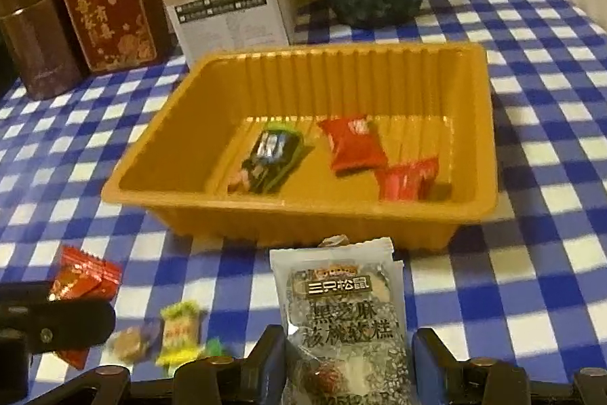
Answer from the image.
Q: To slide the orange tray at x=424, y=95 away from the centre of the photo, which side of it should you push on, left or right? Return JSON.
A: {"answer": "left"}
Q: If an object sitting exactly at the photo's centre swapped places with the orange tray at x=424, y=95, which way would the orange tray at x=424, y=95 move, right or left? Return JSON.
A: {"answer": "left"}
